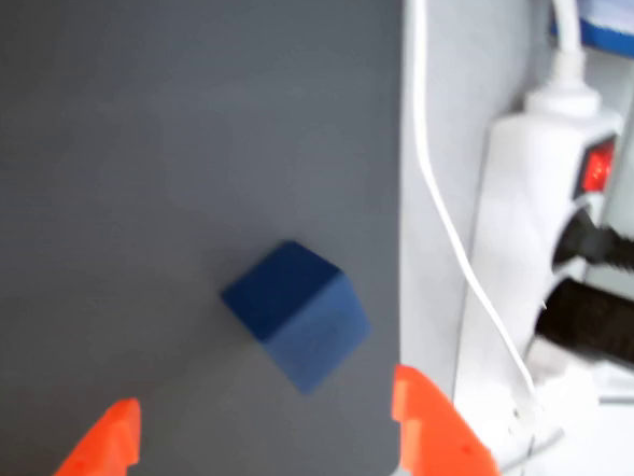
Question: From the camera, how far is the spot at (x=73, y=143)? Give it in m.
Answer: Around 0.130 m.

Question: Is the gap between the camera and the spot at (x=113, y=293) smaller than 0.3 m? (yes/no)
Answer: Yes

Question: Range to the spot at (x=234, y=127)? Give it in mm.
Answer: Its depth is about 159 mm.

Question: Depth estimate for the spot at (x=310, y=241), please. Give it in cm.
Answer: The camera is 20.2 cm from the spot at (x=310, y=241).

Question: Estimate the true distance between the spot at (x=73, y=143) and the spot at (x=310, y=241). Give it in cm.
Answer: Close to 11.3 cm.

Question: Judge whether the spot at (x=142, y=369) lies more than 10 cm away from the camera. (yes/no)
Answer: Yes

